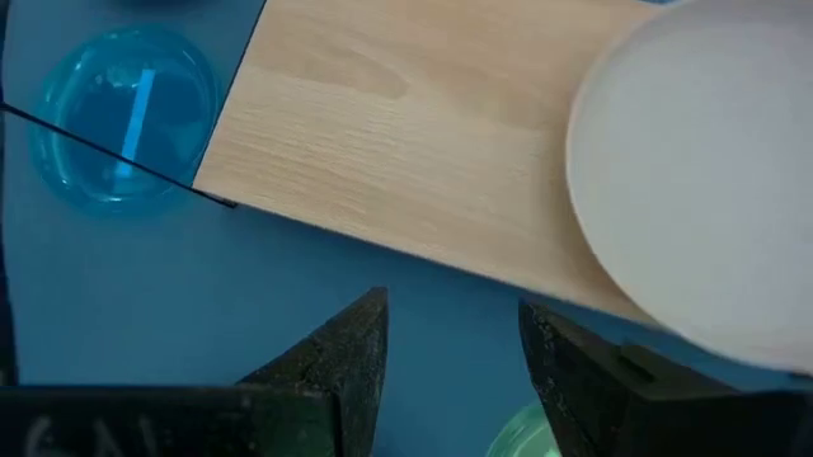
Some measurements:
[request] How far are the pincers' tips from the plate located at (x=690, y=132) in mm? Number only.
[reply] 220
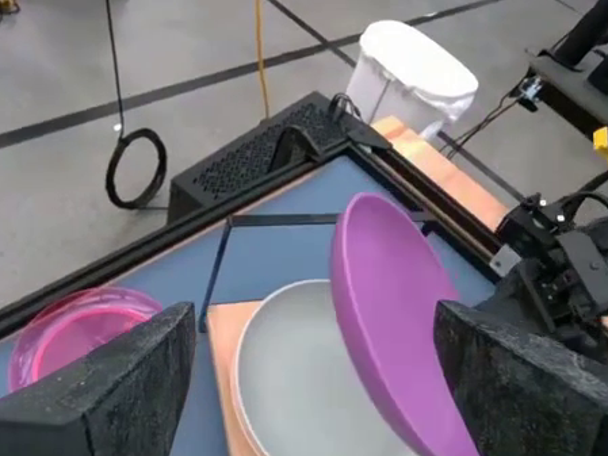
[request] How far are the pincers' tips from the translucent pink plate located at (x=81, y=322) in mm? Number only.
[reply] 401
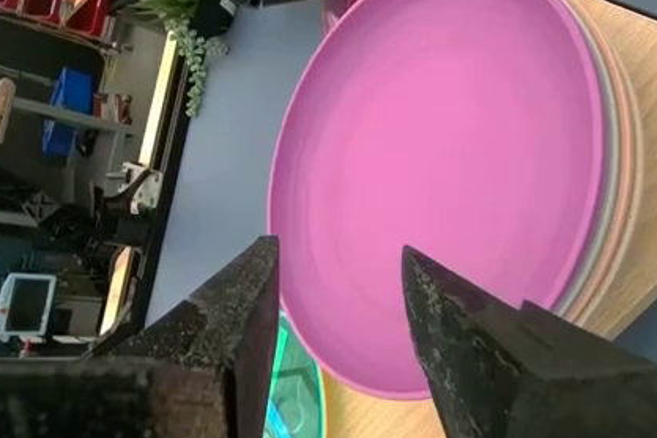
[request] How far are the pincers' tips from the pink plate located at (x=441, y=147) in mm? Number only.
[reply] 148
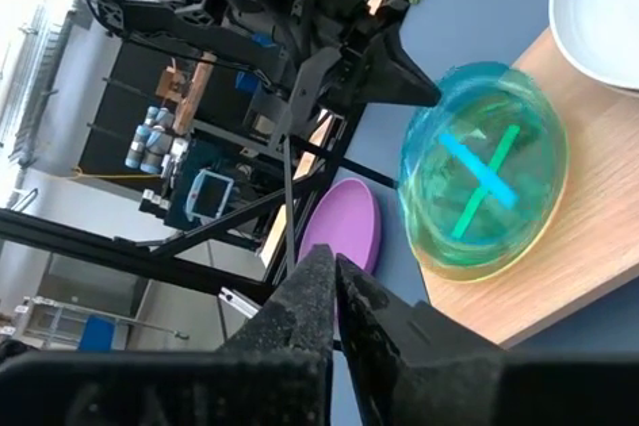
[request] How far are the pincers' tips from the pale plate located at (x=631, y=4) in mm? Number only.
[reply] 279
